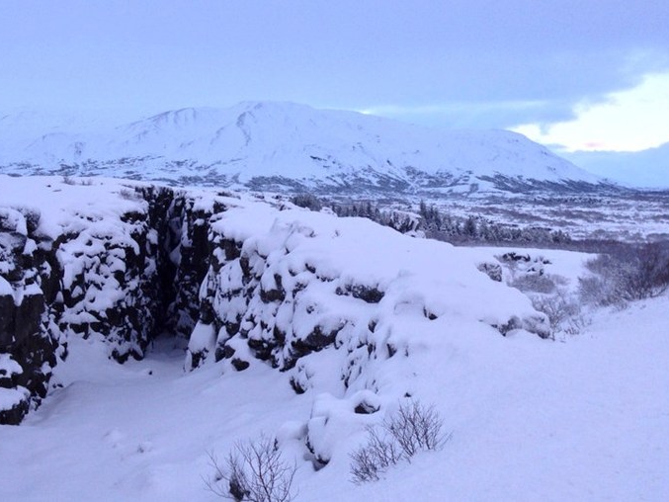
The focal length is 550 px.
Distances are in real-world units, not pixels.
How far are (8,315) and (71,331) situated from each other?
20.1ft

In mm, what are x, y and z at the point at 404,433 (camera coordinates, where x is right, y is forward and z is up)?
(1106, 8689, -2886)

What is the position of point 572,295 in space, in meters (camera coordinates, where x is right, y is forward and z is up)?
(14.47, 33.63, -2.74)

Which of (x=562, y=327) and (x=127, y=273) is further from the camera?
(x=127, y=273)

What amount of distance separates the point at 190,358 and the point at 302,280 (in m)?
7.95

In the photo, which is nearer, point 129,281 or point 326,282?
point 326,282

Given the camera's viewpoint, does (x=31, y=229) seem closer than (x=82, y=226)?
Yes

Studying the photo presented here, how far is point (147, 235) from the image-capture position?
30.1 m

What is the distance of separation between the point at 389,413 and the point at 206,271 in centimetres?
2131

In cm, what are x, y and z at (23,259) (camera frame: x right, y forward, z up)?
(-1156, 2007, -31)

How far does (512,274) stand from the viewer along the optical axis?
1611 inches

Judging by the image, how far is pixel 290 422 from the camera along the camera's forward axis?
37.6 feet

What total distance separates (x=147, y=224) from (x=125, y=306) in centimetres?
550

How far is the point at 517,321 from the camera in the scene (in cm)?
1472

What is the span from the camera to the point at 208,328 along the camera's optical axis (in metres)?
24.8

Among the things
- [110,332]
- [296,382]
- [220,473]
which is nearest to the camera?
[220,473]

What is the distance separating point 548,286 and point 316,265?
73.5ft

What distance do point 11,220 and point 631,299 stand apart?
91.7 ft

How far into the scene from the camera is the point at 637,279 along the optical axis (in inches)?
1141

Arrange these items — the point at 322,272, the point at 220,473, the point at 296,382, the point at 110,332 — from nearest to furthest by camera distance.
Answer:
the point at 220,473 → the point at 296,382 → the point at 322,272 → the point at 110,332

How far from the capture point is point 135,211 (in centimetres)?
2919

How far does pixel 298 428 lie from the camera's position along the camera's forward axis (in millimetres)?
11096

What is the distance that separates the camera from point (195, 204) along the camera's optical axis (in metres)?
31.8
